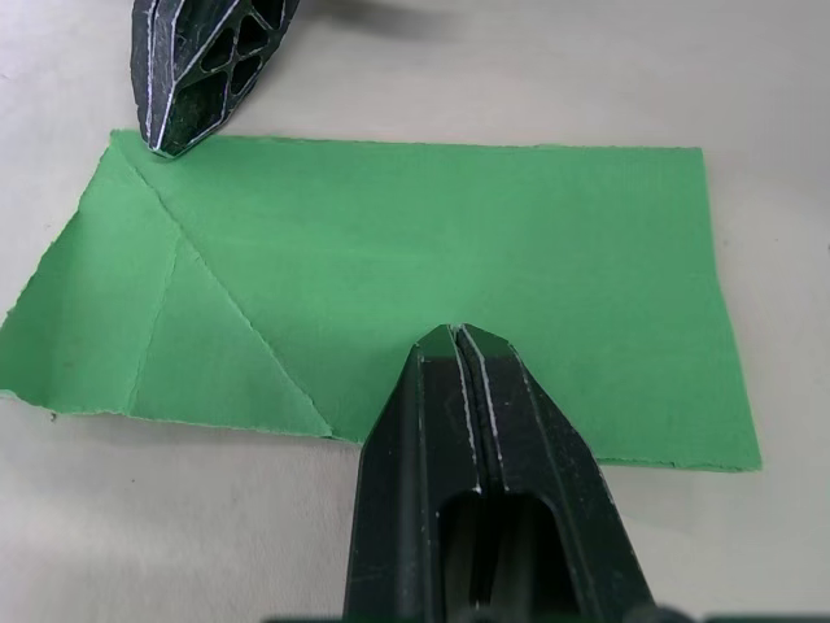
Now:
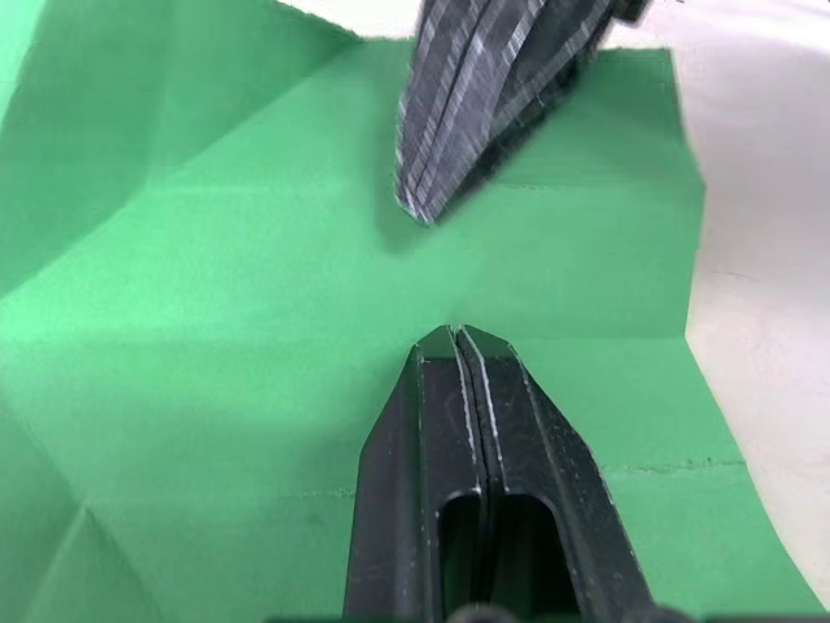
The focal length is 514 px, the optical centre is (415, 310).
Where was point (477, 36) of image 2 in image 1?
out of view
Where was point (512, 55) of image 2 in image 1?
out of view
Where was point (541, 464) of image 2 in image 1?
on the gripper
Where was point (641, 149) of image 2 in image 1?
out of view
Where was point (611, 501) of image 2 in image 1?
on the gripper
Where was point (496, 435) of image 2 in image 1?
on the gripper
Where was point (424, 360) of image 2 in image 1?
on the gripper
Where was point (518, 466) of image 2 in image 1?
on the gripper
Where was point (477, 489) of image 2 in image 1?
on the gripper
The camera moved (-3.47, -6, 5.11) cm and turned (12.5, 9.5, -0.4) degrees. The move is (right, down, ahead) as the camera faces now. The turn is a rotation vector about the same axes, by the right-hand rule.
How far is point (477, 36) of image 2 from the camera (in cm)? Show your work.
In image 1: out of view, so can't triangulate
Depth: about 9.3 cm
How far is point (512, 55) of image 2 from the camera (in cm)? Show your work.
In image 1: out of view, so can't triangulate
Depth: about 9.1 cm
